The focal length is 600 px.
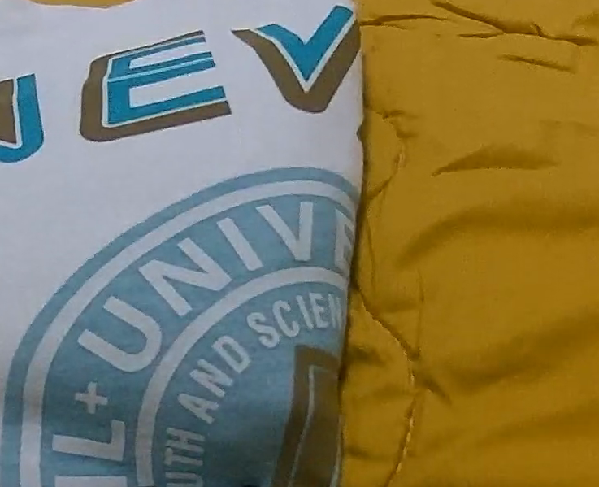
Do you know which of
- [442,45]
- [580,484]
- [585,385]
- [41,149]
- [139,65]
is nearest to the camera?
[580,484]

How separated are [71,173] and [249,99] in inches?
2.69

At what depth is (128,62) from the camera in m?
0.253

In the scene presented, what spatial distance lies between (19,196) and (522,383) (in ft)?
0.523

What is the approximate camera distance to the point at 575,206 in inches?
8.04

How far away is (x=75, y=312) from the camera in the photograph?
0.141 metres

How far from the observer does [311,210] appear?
0.578 ft

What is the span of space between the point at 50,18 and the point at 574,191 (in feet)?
0.983

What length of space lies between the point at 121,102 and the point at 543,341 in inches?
6.70

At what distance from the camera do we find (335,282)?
6.54 inches

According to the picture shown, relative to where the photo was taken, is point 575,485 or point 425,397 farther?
point 425,397

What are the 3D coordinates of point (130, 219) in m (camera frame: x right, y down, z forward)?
(-0.047, -0.007, 0.165)

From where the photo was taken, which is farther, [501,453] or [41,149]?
[41,149]

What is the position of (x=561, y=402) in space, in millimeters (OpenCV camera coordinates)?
(71, 38, 146)

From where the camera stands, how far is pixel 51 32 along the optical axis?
308 mm

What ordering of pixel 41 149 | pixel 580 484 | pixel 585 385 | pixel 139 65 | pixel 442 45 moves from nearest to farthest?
pixel 580 484
pixel 585 385
pixel 41 149
pixel 139 65
pixel 442 45

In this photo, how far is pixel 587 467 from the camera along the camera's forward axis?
131 millimetres

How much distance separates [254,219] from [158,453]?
68 millimetres

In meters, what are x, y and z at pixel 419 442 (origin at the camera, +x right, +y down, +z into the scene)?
(0.031, 0.049, 0.145)

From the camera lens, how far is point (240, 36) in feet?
0.858

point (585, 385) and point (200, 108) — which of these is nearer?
point (585, 385)

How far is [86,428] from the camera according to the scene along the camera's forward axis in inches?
5.11
